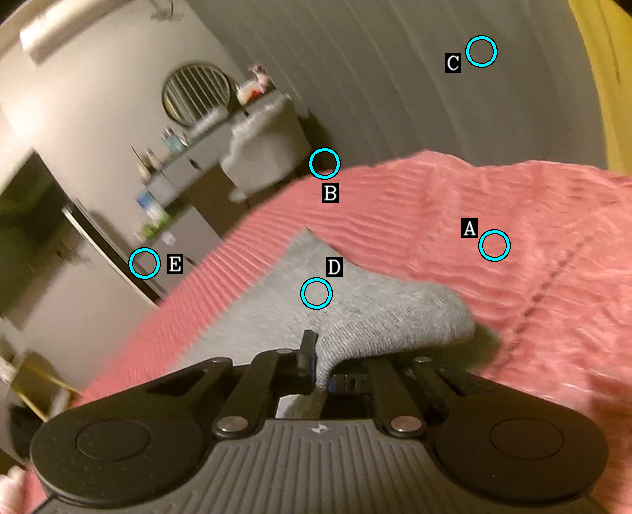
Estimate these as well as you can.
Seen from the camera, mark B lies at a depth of 6 feet.
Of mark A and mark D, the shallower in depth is mark A.
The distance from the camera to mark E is 5 feet.
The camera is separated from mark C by 2 feet.
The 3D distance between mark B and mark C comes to 4 feet.
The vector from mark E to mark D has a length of 5 feet.
